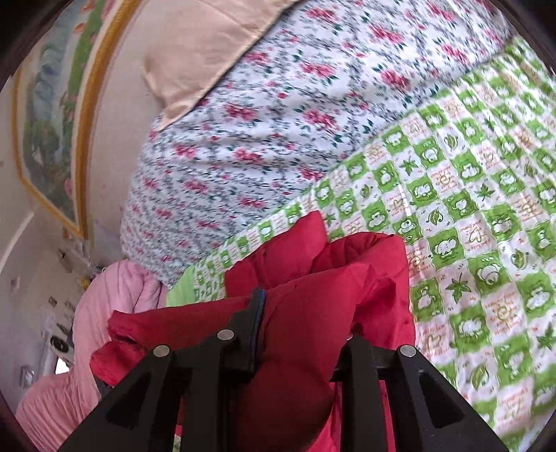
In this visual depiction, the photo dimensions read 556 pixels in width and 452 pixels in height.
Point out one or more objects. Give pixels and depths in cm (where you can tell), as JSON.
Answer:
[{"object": "tan pillow", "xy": [208, 45]}, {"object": "pink quilt", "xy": [87, 347]}, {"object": "jacket", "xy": [312, 313], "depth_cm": 8.2}]

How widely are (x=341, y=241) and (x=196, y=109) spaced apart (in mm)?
362

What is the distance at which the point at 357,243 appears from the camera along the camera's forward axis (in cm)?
26.2

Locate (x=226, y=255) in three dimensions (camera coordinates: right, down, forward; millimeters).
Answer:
(-146, 45, 549)

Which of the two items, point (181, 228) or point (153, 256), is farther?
point (153, 256)

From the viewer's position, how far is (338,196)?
34.8 centimetres

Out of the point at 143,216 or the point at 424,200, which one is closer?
the point at 424,200

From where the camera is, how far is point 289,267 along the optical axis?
13.13 inches

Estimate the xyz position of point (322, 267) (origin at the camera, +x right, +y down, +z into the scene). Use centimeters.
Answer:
(5.7, 4.1, 29.3)

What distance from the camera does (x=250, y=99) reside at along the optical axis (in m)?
0.294

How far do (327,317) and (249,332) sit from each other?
32mm

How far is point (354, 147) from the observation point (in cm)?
33.1

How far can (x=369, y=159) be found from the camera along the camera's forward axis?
302 millimetres

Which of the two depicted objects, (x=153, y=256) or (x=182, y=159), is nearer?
(x=182, y=159)

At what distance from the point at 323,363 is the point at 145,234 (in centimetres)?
68.1

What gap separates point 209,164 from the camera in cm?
39.1

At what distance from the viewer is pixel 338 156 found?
0.351 m

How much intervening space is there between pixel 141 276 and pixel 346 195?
33.63 inches
